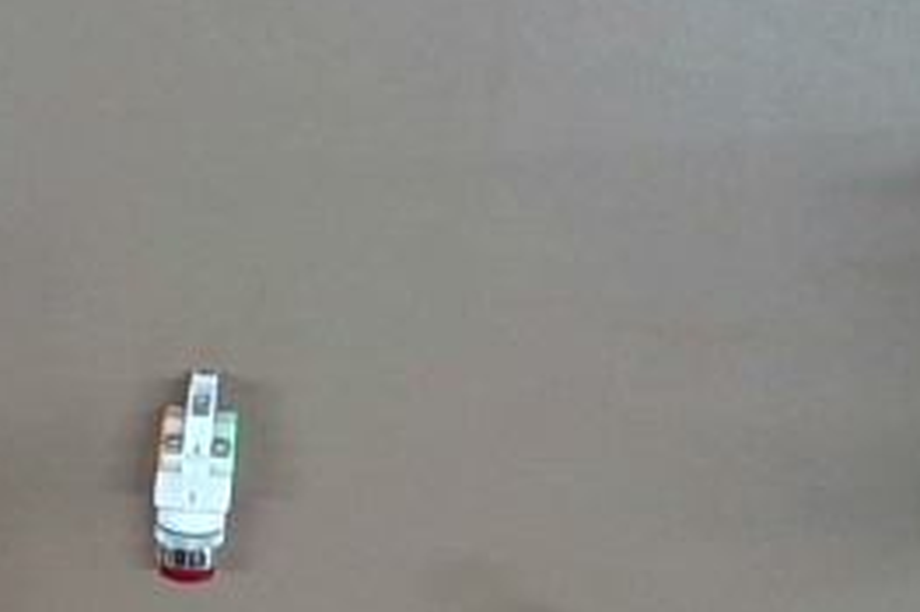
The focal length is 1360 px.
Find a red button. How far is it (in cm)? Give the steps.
Location: (190, 480)
Opposite edges: (182, 582), (206, 373)
Apparent size = sqrt((206 - 182)^2 + (582 - 373)^2) = 210 px
Real size: about 8.4 cm
Distance = focal length * real size / apparent size = 1360 * 8.4 / 210 = 54.4 cm
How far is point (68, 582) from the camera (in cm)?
57.7
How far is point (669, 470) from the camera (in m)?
0.583
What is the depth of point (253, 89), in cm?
55.0
